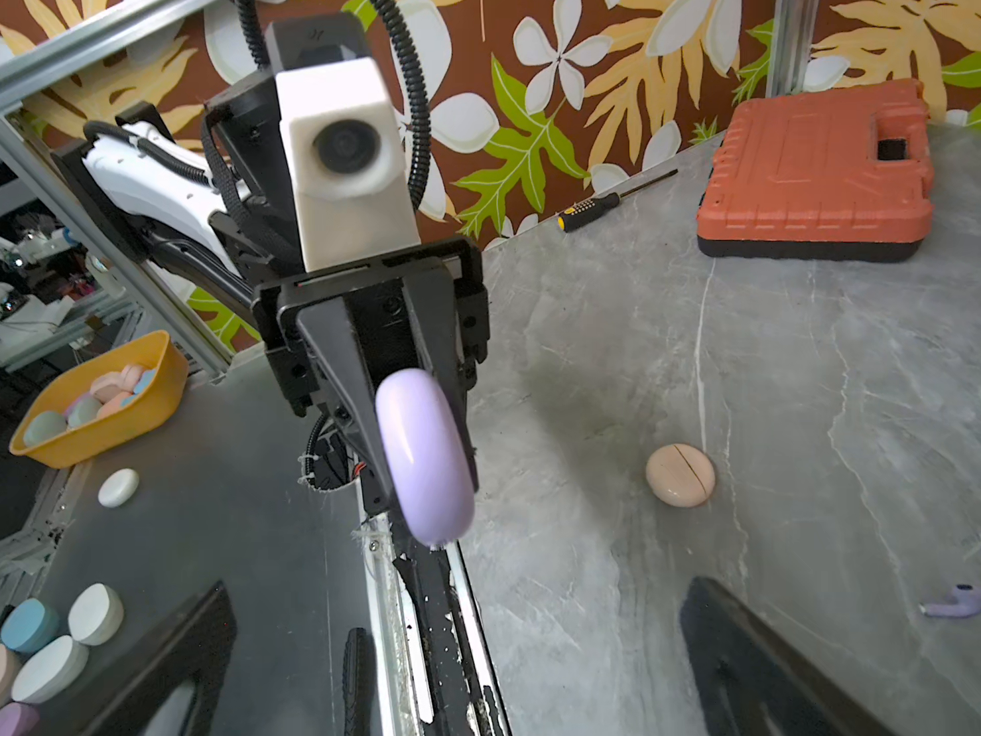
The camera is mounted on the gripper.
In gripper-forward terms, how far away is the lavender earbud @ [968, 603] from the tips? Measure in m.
0.113 meters.
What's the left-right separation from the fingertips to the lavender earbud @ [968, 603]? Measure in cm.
30.4 centimeters to the right.
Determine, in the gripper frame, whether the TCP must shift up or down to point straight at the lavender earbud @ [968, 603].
Down.
